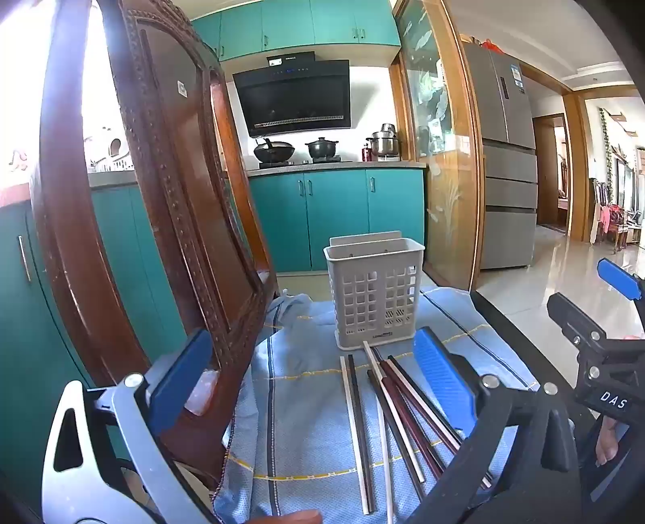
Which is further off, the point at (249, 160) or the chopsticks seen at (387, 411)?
point at (249, 160)
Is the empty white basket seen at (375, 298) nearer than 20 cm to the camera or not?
No.
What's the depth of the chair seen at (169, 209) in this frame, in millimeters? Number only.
198
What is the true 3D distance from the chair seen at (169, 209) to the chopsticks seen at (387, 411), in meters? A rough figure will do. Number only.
0.32
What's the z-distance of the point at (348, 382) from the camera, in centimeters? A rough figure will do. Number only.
31
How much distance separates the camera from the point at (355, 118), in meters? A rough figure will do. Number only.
1.89
